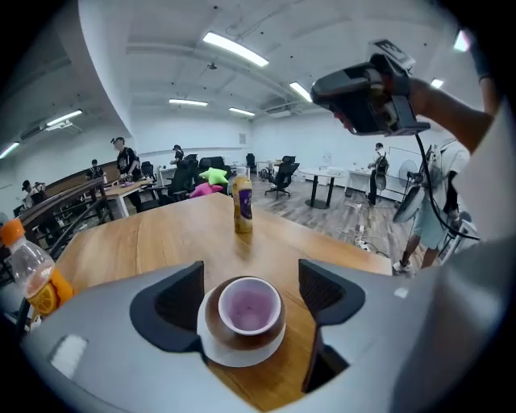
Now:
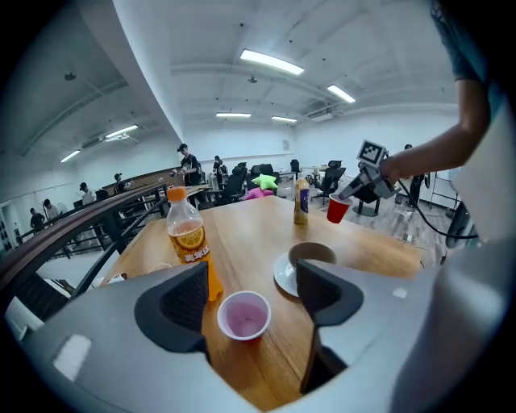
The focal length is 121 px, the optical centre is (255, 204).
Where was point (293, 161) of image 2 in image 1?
[248, 155]
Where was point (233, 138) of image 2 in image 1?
[186, 127]
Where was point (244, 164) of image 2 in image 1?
[194, 156]
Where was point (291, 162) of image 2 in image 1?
[247, 156]
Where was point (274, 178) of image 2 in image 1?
[225, 172]
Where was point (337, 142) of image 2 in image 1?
[292, 139]
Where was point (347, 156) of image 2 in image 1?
[301, 152]
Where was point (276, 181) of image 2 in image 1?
[226, 175]
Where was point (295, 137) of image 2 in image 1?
[252, 131]
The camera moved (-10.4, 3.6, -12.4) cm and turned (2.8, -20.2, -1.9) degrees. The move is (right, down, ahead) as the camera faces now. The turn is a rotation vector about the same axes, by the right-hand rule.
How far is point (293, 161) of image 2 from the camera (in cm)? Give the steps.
Same point in image 1: (248, 155)
Lens distortion: small
Without the rotation = (248, 155) rotated by (-2.8, 20.2, 1.9) degrees = (293, 160)
Parallax in y = 160 - 161 = -1 px, too small to triangulate
Depth by eye ~ 669.3 cm
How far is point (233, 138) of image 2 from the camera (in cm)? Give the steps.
Same point in image 1: (186, 127)
Lens distortion: too large to triangulate
Depth by eye ~ 541.2 cm
